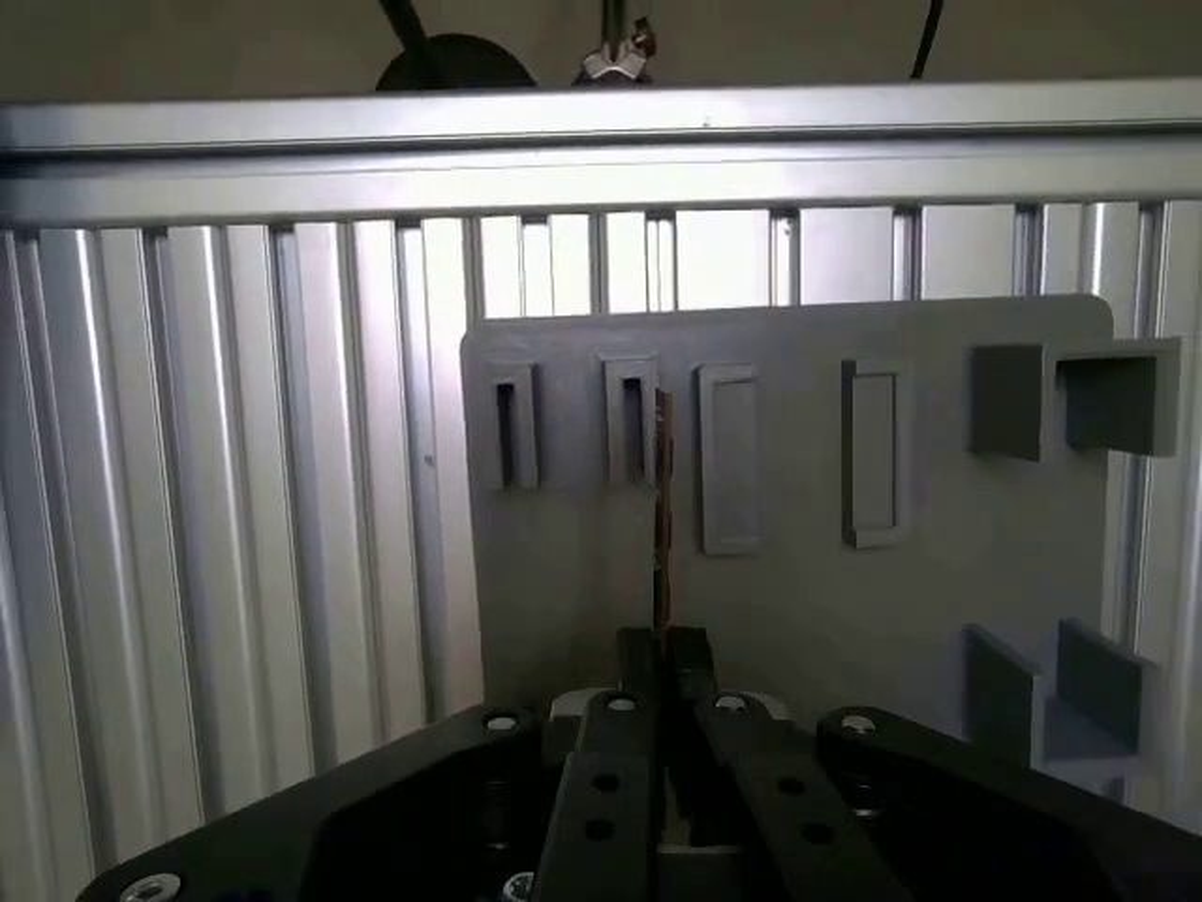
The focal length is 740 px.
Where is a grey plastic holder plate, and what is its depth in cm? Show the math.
Location: (846, 534)
Opposite edges: (475, 535), (1104, 510)
Apparent size = √((1104 - 475)² + (535 - 510)²) = 629 px
Real size ≈ 20.6 cm
Depth = focal length × real size / apparent size = 740 × 20.6 / 629 = 24.2 cm
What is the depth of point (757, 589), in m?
0.241
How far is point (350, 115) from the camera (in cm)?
22.7
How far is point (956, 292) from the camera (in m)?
0.237
